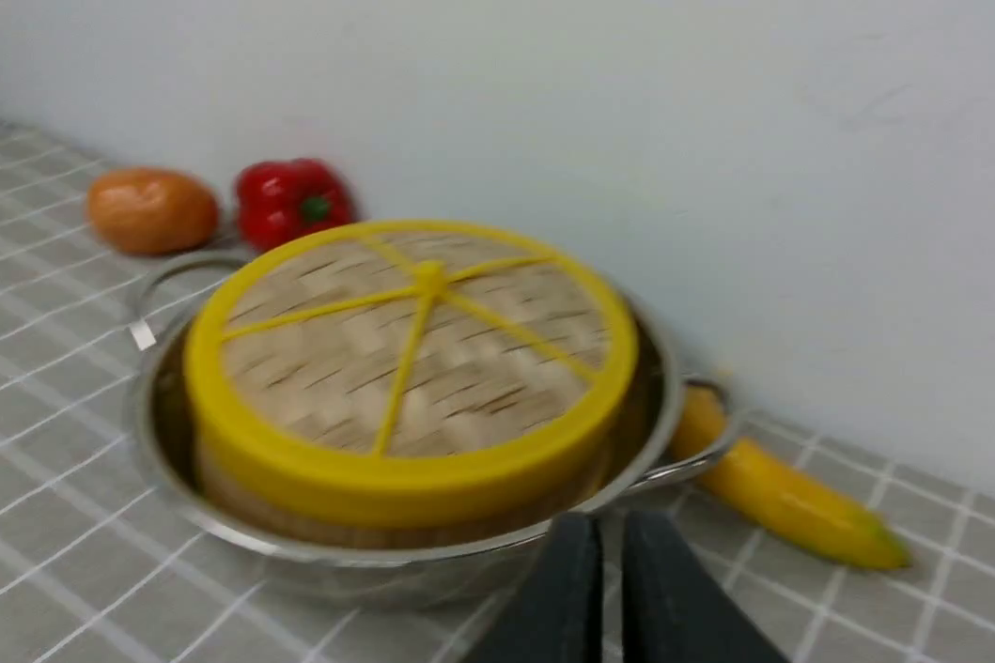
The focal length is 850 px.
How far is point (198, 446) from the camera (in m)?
0.404
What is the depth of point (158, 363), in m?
0.434
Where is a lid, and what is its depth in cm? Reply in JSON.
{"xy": [411, 362], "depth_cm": 40.0}
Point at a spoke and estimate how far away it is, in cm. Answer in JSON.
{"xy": [460, 301], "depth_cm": 43.2}
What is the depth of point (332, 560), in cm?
34.6
